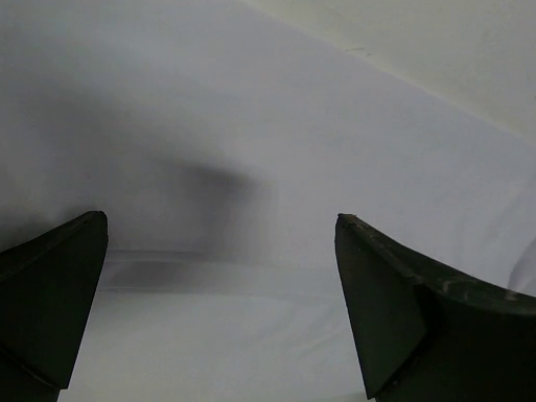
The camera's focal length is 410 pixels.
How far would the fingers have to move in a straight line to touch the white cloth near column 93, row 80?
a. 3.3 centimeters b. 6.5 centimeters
b. 6.5 centimeters
